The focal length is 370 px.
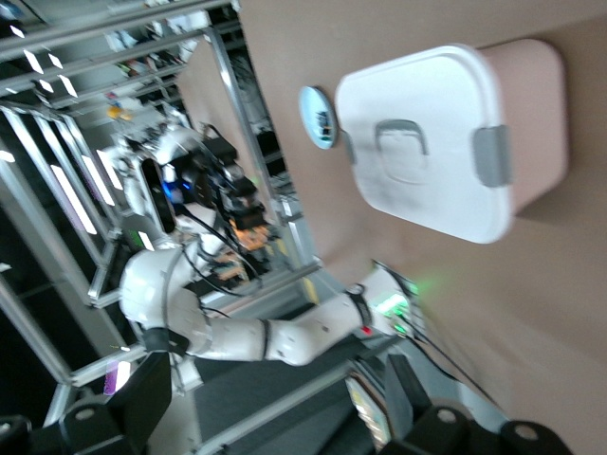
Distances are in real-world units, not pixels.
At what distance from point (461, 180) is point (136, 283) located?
66.8 cm

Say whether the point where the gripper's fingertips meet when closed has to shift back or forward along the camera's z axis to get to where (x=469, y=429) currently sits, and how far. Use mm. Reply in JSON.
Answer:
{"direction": "back", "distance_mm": 63}

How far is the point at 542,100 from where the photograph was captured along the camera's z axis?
0.414 meters

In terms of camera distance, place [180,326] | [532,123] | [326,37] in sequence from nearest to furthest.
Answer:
[532,123] < [180,326] < [326,37]

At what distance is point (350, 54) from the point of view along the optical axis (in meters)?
0.821

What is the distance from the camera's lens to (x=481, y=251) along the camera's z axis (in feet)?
2.251

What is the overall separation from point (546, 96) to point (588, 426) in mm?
562

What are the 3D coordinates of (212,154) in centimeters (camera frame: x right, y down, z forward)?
(-10.9, -8.8, 42.9)

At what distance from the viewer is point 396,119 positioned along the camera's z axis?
50.7 cm

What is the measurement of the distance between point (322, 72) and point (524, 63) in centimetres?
64.7

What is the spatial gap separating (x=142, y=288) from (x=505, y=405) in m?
0.836

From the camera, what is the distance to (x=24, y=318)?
4.413 feet

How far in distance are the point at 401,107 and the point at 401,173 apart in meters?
0.104

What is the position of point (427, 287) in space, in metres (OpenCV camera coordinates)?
(0.305, 0.148, 0.922)

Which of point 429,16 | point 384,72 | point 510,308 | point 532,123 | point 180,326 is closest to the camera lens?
point 532,123

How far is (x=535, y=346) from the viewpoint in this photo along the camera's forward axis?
25.66 inches

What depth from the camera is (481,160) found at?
0.398 metres

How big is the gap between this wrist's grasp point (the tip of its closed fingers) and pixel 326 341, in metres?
0.848

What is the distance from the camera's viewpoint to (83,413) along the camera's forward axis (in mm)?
105

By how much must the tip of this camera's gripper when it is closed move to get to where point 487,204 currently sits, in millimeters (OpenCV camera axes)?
(218, -88, 253)

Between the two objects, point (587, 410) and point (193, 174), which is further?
point (587, 410)

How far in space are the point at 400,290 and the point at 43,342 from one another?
135.4 cm

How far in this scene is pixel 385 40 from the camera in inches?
27.40

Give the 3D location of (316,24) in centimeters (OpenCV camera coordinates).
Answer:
(2.6, -50.6, 90.0)

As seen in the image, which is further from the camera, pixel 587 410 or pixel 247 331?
pixel 247 331

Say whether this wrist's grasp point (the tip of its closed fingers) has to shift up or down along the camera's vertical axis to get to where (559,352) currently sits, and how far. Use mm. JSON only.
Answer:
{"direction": "down", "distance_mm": 146}

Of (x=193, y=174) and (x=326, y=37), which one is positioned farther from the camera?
(x=326, y=37)
